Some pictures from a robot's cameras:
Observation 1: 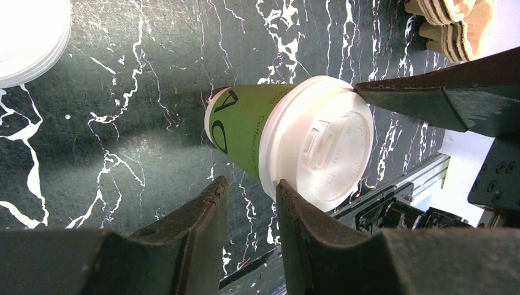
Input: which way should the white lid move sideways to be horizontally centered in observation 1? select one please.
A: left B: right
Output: B
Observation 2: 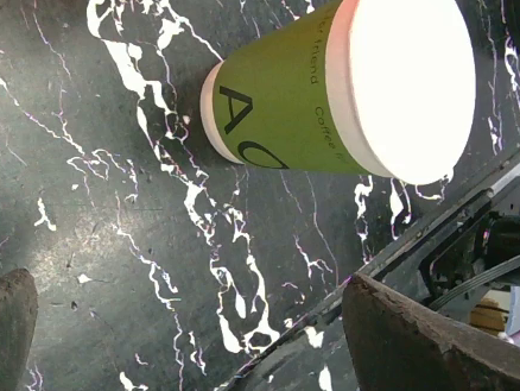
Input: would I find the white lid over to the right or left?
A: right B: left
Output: A
